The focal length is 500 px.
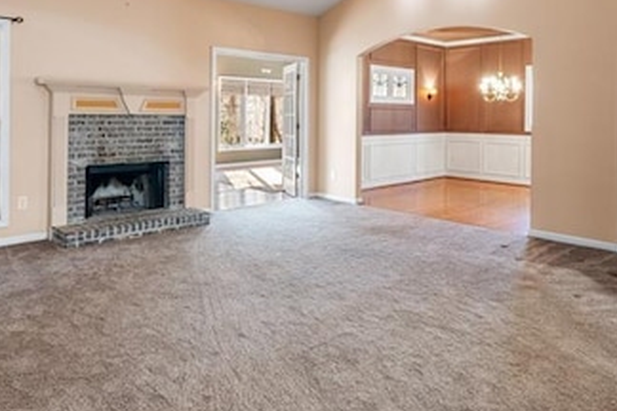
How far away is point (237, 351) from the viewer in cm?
292

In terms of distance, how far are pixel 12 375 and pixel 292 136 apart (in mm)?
5655

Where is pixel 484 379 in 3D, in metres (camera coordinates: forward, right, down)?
(2.62, 0.87, 0.83)

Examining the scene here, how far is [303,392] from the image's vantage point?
2516 millimetres

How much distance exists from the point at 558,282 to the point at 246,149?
8.89 m

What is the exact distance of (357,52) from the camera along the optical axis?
6911 mm

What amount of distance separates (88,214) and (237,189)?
10.9 ft

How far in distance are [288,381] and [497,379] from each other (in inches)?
40.4

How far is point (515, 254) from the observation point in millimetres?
4768

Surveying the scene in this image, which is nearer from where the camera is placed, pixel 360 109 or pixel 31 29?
pixel 31 29

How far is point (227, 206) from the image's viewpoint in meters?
7.12

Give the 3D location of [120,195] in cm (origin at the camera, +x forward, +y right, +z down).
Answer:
(593, -219, -17)

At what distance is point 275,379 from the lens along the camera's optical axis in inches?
104

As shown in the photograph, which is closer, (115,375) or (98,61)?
(115,375)

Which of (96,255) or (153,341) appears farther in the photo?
(96,255)

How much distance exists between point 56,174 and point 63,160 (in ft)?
0.50

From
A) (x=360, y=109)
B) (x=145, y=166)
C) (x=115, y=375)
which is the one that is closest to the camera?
(x=115, y=375)

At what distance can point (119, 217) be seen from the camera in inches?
219

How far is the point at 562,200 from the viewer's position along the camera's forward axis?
5092 millimetres

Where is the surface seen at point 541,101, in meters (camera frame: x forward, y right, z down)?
(5.06, 2.42, -1.10)

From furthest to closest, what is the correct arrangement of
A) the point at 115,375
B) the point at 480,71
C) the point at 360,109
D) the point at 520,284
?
the point at 480,71, the point at 360,109, the point at 520,284, the point at 115,375

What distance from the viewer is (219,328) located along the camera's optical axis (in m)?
3.22

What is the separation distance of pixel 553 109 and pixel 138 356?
14.4ft
